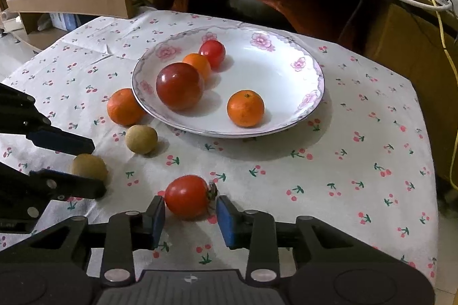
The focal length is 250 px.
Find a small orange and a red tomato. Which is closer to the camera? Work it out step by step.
Small orange: pixel (245, 104), depth ≈ 19.4 cm
Red tomato: pixel (213, 50), depth ≈ 25.5 cm
Comparison: 19.4 < 25.5
Closer: small orange
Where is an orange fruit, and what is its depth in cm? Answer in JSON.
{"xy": [123, 109], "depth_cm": 21.8}
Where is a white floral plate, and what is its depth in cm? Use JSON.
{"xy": [264, 62], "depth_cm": 26.8}
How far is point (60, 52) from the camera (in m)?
0.345
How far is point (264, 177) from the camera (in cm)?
18.3
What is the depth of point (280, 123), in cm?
19.4
